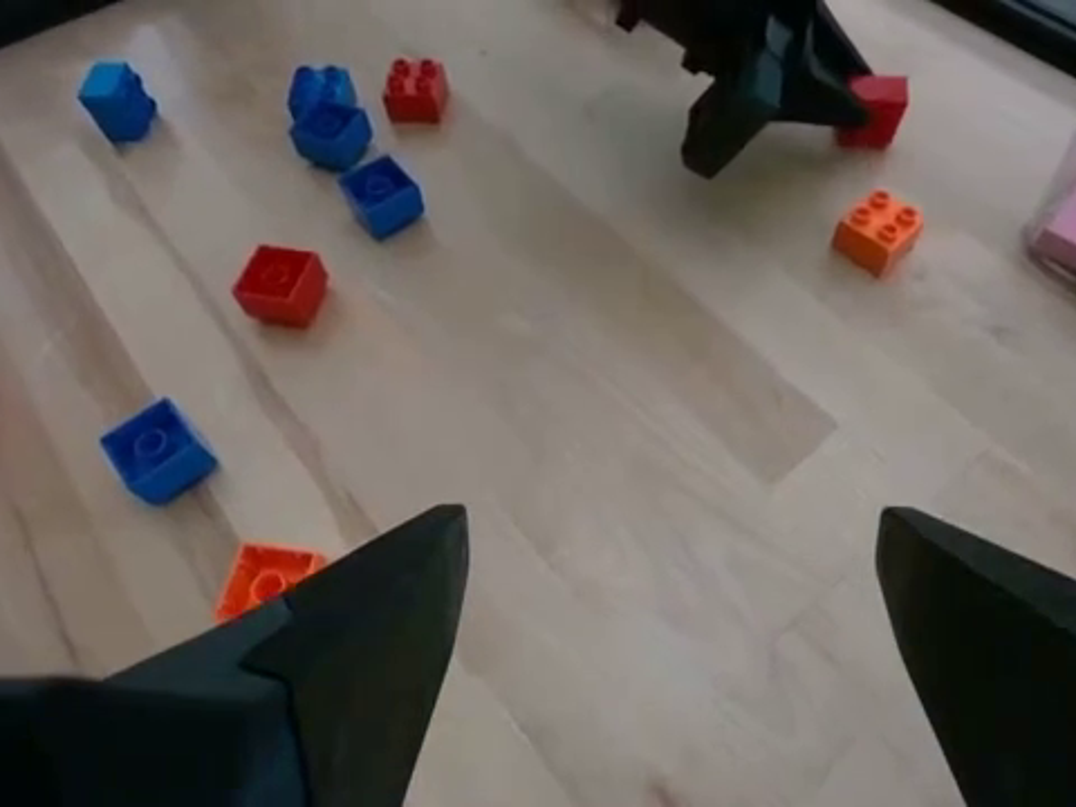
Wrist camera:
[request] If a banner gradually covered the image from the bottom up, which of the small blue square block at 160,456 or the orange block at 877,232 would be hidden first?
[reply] the small blue square block
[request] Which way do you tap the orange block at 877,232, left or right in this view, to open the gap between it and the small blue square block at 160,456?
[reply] right
